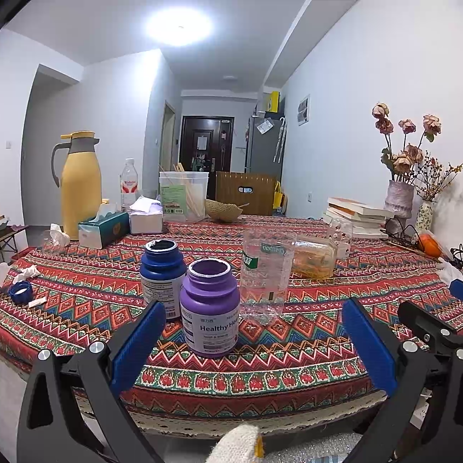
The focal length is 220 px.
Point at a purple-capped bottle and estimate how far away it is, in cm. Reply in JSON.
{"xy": [210, 296], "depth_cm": 19.2}
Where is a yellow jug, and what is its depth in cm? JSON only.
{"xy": [81, 190], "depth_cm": 45.4}
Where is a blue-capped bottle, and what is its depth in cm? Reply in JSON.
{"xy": [162, 267], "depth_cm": 24.1}
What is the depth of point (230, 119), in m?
4.412
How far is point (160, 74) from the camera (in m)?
2.373
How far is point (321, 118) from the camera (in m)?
1.829
